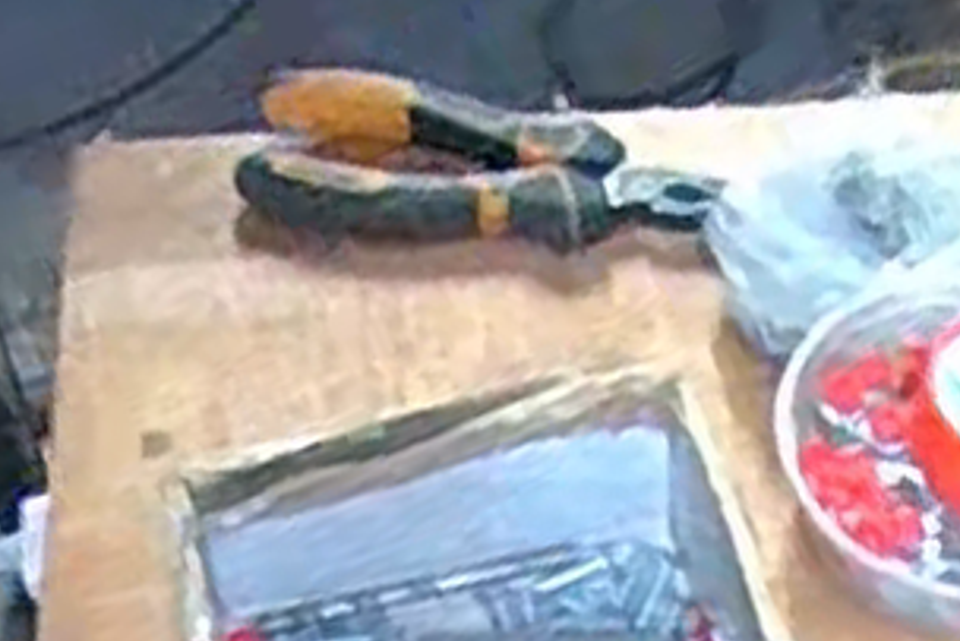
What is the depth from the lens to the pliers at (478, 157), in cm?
75.2
